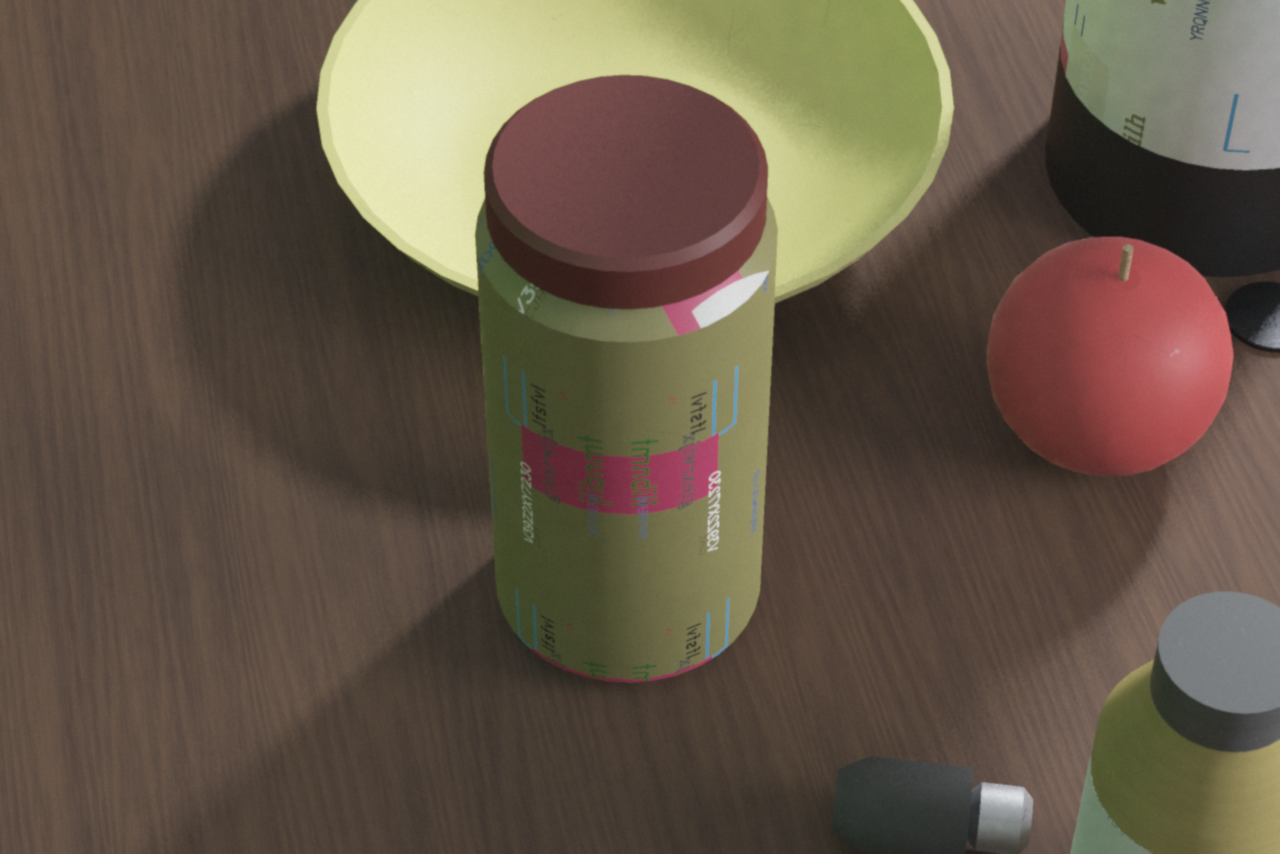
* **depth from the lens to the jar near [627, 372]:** 593 millimeters
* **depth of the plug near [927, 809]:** 634 millimeters
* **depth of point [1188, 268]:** 703 millimeters
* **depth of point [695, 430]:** 612 millimeters
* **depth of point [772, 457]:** 729 millimeters
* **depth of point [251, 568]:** 705 millimeters
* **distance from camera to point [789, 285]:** 721 millimeters
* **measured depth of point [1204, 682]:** 553 millimeters
